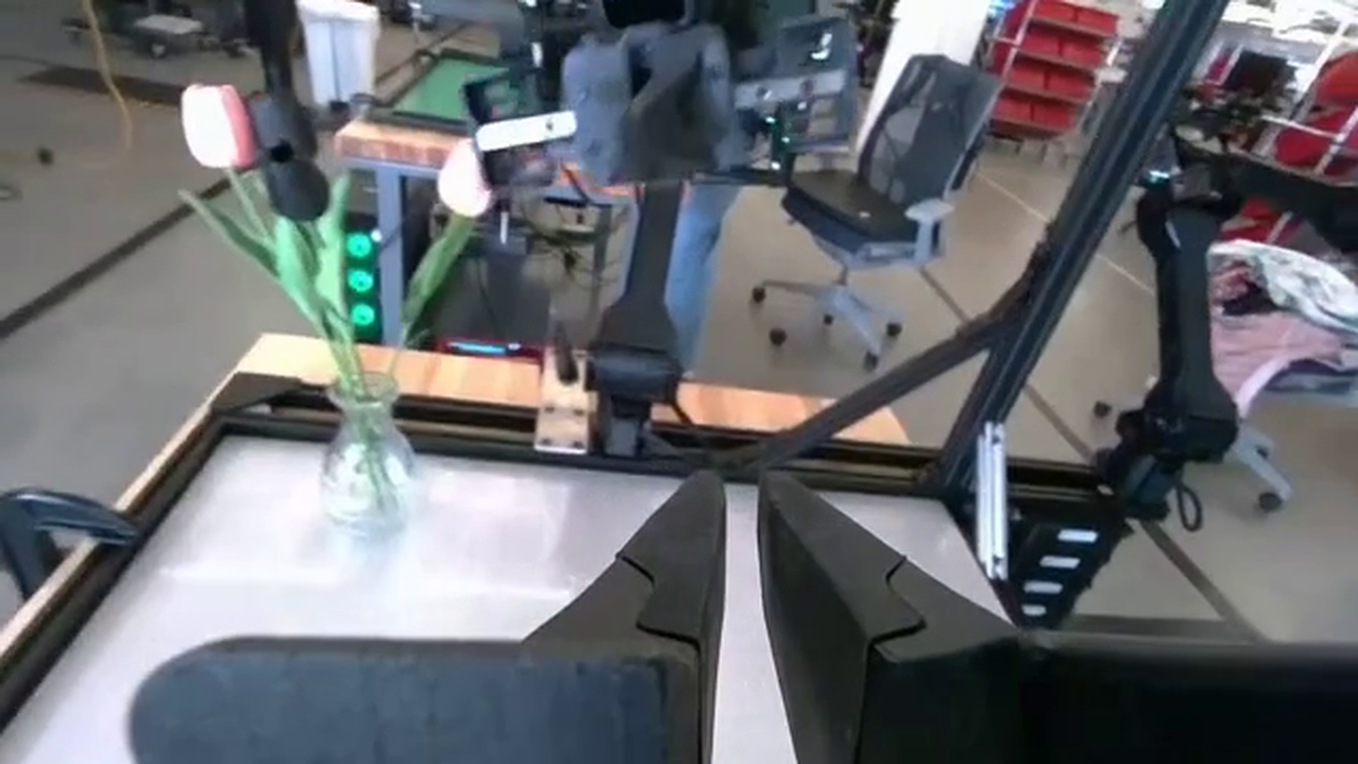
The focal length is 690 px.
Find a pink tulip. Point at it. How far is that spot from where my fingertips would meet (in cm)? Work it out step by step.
Where the fingertips would meet: pixel (747, 508), depth ≈ 11.0 cm
Pink tulip: pixel (219, 134), depth ≈ 40.2 cm
Ahead = object depth - fingertip depth = 40.2 - 11.0 = 29.2 cm
Right of the fingertips ≈ -28.4 cm
Down from the fingertips ≈ -16.9 cm
Distance = √(ahead² + right² + down²) = √(29.2² + (-28.4)² + (-16.9)²) = 44.1 cm
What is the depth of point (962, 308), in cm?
351.8
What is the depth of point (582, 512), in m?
0.630
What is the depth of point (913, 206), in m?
2.571
